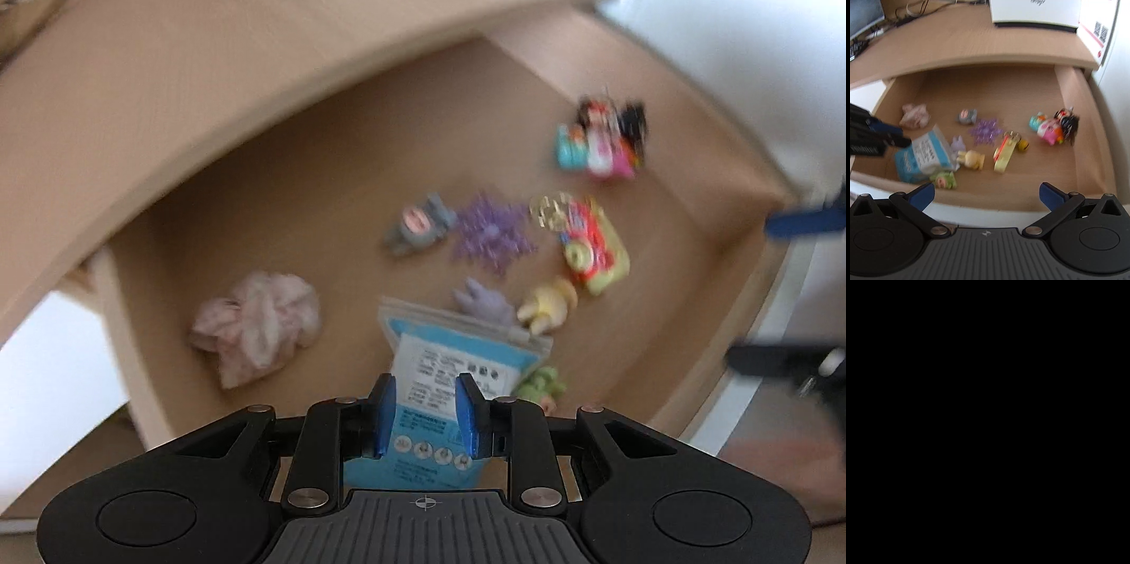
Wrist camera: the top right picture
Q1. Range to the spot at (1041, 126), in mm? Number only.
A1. 297

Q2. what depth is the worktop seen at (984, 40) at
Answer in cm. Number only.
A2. 31.1

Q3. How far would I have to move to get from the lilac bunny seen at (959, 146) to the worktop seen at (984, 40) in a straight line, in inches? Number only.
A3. 9.1

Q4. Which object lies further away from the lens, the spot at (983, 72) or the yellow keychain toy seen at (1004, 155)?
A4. spot at (983, 72)

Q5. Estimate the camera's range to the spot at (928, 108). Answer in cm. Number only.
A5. 37.9

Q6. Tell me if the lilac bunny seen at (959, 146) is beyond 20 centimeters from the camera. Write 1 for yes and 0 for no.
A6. 1

